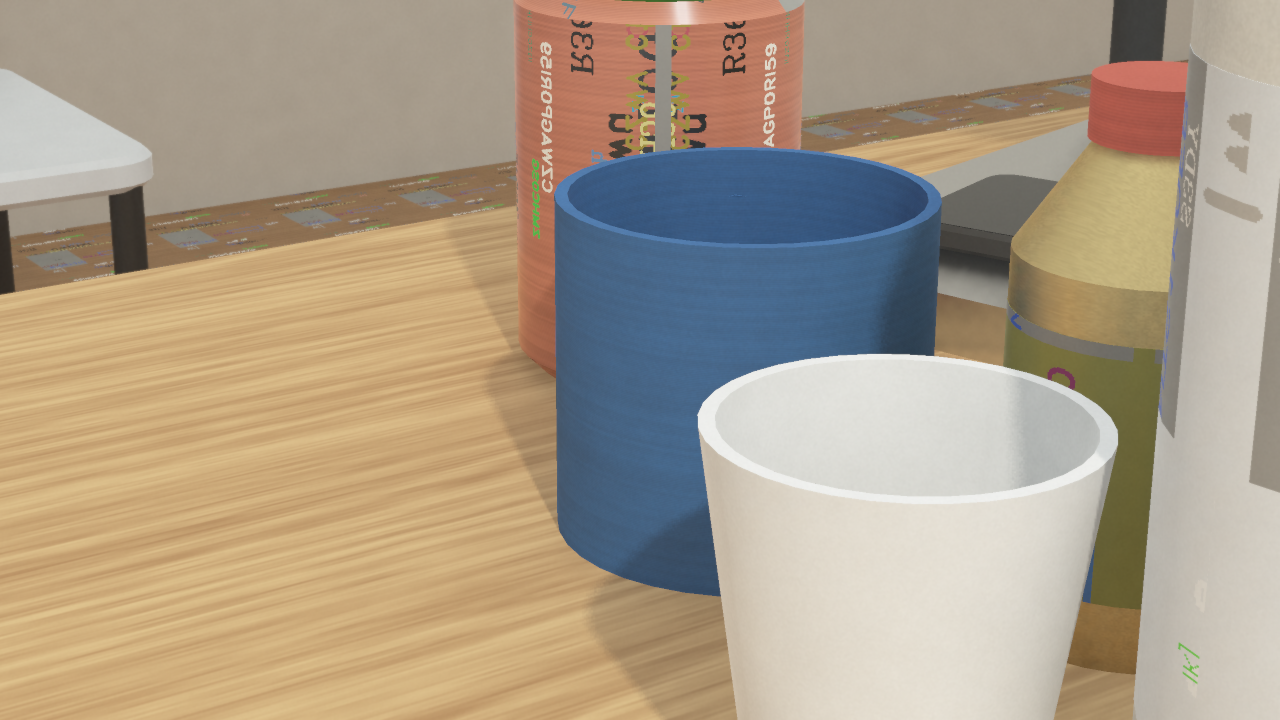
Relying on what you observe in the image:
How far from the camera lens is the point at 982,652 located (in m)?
0.367

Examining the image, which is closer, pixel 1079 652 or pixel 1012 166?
pixel 1079 652

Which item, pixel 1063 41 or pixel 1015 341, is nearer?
pixel 1015 341

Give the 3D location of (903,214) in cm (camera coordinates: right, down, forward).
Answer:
(6.3, -3.5, 53.5)

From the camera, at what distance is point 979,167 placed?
2.613 ft

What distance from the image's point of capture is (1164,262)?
0.440 meters

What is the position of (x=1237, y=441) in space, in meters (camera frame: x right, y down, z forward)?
(0.087, 0.012, 0.326)

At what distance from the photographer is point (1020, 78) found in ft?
13.846

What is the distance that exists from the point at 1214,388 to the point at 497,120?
3.332 m

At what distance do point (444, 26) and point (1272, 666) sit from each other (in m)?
3.267

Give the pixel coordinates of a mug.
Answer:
[712,321]

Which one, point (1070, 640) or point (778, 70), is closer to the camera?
point (1070, 640)

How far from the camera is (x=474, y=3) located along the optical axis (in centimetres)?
353.9

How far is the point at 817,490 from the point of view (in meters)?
0.357

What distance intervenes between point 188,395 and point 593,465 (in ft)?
0.534

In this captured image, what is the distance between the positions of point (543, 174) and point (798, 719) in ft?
0.862

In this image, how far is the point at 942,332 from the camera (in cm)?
65.9

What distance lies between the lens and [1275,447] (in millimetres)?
321
